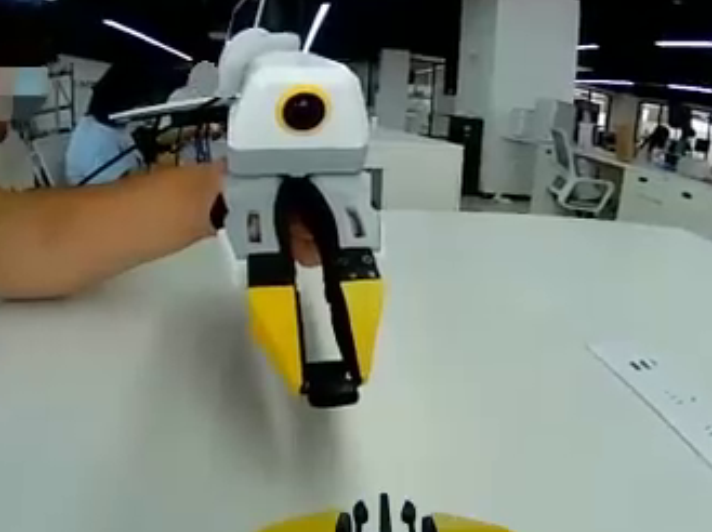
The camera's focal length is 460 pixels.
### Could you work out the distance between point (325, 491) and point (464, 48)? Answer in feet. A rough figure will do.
18 ft.

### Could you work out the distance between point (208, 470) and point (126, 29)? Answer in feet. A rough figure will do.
22 ft.

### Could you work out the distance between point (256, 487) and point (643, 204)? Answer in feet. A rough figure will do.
9 ft.

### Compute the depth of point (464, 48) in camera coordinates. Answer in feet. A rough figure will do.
16 ft.

